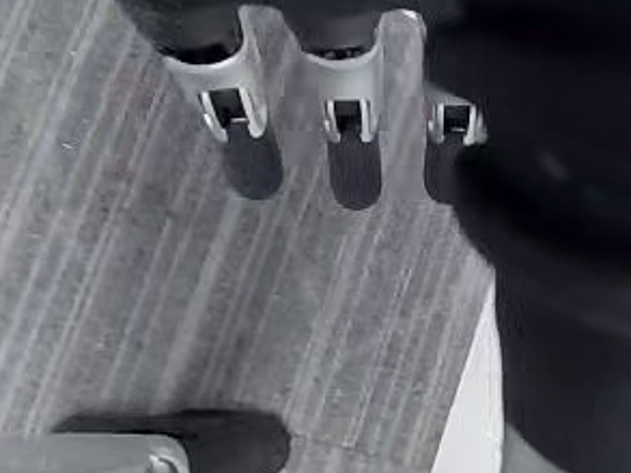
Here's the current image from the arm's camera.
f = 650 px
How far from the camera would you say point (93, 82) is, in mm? Depth: 556 millimeters.
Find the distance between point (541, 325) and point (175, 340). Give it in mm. I get 525 millimeters.
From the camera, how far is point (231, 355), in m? I'd say 0.573 meters.
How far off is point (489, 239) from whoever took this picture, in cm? It's about 6.5 centimeters away.
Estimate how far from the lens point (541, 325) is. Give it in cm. Approximately 6.3 centimeters.
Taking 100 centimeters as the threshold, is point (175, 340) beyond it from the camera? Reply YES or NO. NO
